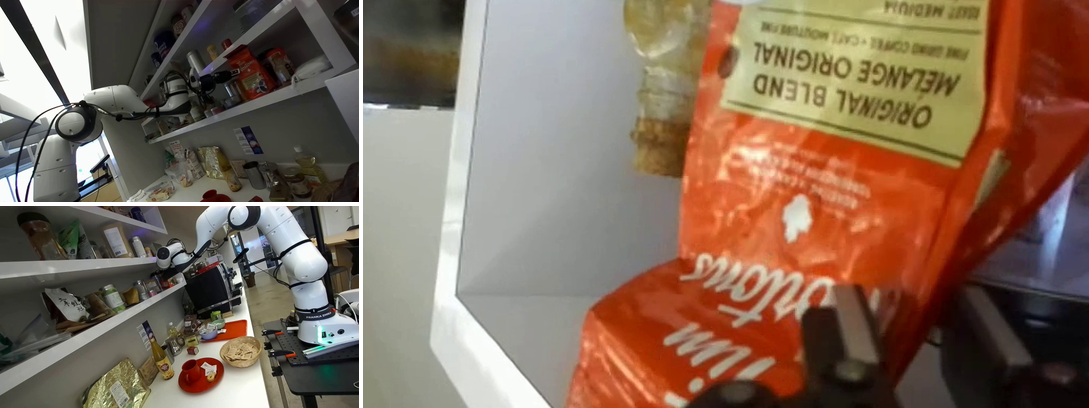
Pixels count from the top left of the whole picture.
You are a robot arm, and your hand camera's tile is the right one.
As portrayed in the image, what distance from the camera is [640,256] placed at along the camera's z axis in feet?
1.395

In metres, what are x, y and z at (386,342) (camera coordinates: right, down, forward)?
(-0.683, 0.283, 1.579)

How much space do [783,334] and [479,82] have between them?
0.836ft

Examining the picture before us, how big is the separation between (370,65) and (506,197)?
0.107 metres

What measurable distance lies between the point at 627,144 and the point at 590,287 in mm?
78

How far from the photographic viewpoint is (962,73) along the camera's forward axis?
0.518ft

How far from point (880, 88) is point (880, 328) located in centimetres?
5.3

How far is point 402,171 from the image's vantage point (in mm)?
1598

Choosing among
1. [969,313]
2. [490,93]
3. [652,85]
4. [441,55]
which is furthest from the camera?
[441,55]

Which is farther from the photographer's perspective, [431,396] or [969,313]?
[431,396]

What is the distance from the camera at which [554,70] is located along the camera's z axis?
1.283 ft

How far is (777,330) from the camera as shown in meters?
0.179

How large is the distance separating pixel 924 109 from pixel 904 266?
0.110ft

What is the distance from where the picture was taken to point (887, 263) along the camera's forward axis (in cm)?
16.5

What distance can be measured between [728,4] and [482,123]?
0.691ft

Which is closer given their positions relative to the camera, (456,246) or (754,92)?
(754,92)

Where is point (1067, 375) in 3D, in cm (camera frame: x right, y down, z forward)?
(5.7, 2.9, 12.4)

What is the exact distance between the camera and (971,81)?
156 mm

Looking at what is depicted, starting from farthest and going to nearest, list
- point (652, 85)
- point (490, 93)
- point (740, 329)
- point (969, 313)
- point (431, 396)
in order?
1. point (431, 396)
2. point (490, 93)
3. point (652, 85)
4. point (740, 329)
5. point (969, 313)

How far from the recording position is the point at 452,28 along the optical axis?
1.403 feet

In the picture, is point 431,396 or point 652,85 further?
point 431,396

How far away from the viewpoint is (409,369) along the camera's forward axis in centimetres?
139.7

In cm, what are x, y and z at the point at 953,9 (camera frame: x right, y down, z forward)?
(4.7, -4.0, 16.0)
